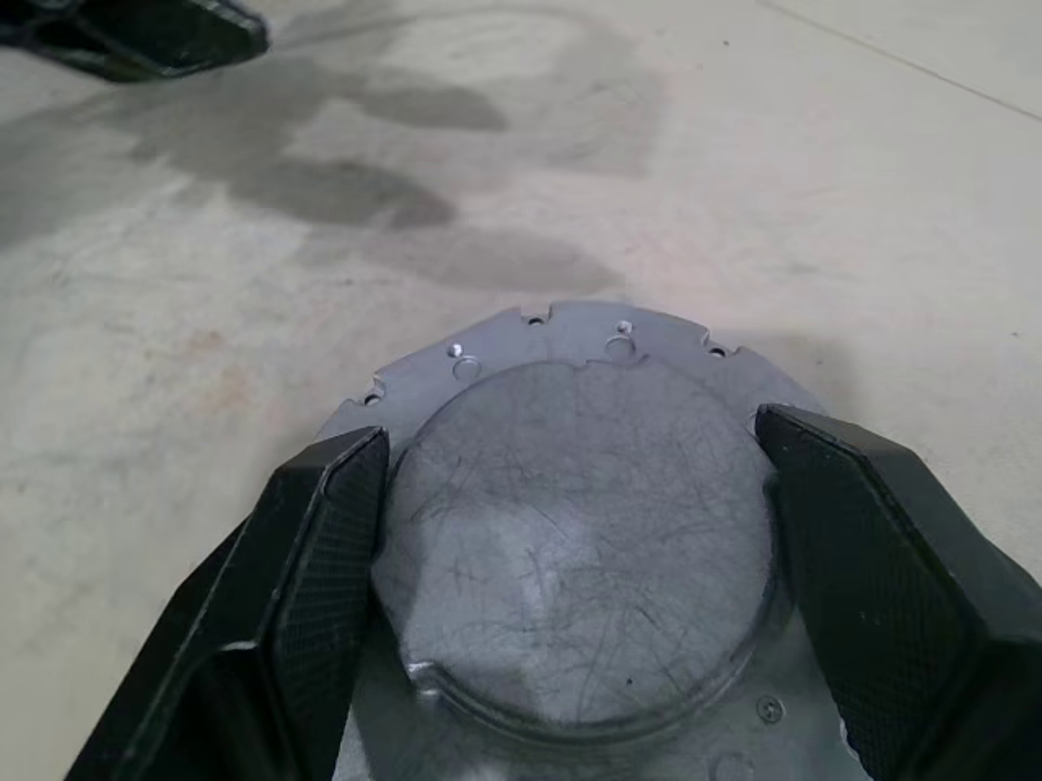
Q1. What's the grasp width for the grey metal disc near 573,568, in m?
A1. Best guess: 0.053m.

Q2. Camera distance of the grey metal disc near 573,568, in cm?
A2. Looks like 8.4cm.

